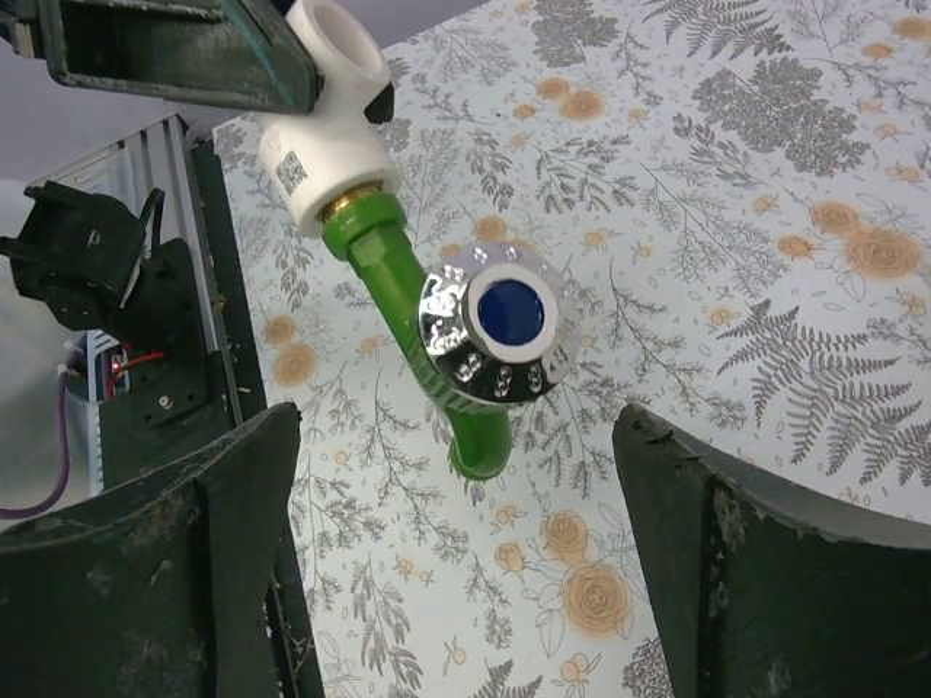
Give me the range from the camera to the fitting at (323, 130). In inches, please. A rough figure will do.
7 inches

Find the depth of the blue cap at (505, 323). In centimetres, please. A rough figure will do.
15 centimetres

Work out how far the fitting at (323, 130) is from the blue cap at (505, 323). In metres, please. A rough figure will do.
0.08 metres

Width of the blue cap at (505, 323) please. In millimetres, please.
17 millimetres

